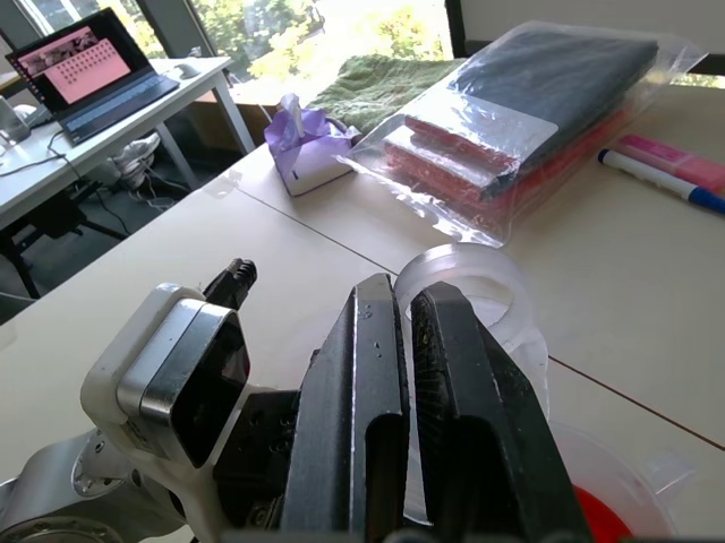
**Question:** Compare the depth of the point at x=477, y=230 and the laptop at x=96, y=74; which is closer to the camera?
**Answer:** The point at x=477, y=230

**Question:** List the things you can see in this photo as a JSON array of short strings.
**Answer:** ["black gripper jaws", "white and silver device on the robot arm", "translucent ring-shaped object", "clear container with something red in it", "clear plastic bag with dark and red contents", "purple and white tissue box", "green cloth", "white and blue marker", "pink packet", "laptop", "computer mouse", "tables", "cables", "windows"]

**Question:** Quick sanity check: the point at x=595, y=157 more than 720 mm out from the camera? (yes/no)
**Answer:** No

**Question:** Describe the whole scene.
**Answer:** A black two-jaw gripper reaches over a pale tabletop, with a translucent ring at its tips and a clear container holding something red below. Further back on the table are a tissue box, a green cloth, a clear bag with dark and red contents, a marker and a pink packet. Behind it, an open laptop sits on another table near windows with greenery outside.

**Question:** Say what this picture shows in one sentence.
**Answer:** A robot gripper is at work over a light-coloured table scattered with everyday items, in a room with a laptop and bright windows.

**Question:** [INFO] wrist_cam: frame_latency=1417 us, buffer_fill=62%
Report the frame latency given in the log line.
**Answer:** The frame latency is 1417 us.

